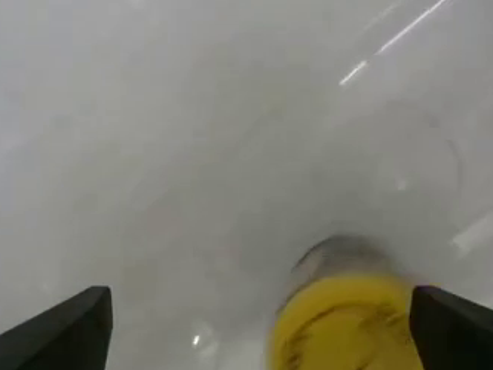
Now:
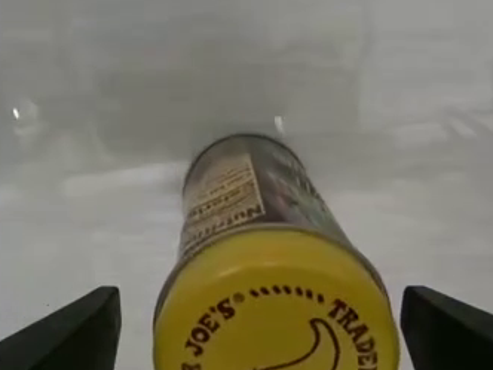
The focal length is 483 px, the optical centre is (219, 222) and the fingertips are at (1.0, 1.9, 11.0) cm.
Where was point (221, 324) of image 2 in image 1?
[306, 347]
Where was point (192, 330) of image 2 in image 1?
[288, 359]
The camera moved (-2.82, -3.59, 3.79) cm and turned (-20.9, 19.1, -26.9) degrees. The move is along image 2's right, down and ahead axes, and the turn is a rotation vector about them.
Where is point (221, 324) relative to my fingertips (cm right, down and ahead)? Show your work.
Match in image 1: (306, 347)
Lens distortion: small
Corrected for the turn = (306, 347) rotated by (20.9, -19.1, 26.9) degrees = (123, 160)
Disparity in y = 160 − 324 = -164 px
Pixels from centre = 160 − 222 = -62 px
Depth = (focal length × move down − pixels from centre × move ahead) ÷ disparity = (483 × (-3.59) − (-62) × 3.79) ÷ (-164) = (-1733.97 − (-234.98)) ÷ (-164) = -1498.99 ÷ (-164) = 9.1 cm
Right of the camera = (x − centre x) × depth ÷ focal length = (221 − 219) × 9.1 ÷ 483 = 0.0 cm
Down from the camera = (y − centre y) × depth ÷ focal length = (324 − 222) × 9.1 ÷ 483 = 1.9 cm
Offset = (right, down, depth) − fingertips = (0.0, 1.9, 9.1) − (1.0, 1.9, 11.0) = (-1.0, 0.0, -1.9) cm
Between the fingers? yes
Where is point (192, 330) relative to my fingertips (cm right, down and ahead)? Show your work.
Match in image 1: (288, 359)
Lens distortion: small
Corrected for the turn = (288, 359) rotated by (20.9, -19.1, 26.9) degrees = (102, 163)
Disparity in y = 163 − 330 = -167 px
Pixels from centre = 163 − 222 = -59 px
Depth = (focal length × move down − pixels from centre × move ahead) ÷ disparity = (483 × (-3.59) − (-59) × 3.79) ÷ (-167) = (-1733.97 − (-223.61)) ÷ (-167) = -1510.36 ÷ (-167) = 9.0 cm
Right of the camera = (x − centre x) × depth ÷ focal length = (192 − 219) × 9.0 ÷ 483 = -0.5 cm
Down from the camera = (y − centre y) × depth ÷ focal length = (330 − 222) × 9.0 ÷ 483 = 2.0 cm
Offset = (right, down, depth) − fingertips = (-0.5, 2.0, 9.0) − (1.0, 1.9, 11.0) = (-1.5, 0.1, -2.0) cm
Between the fingers? yes
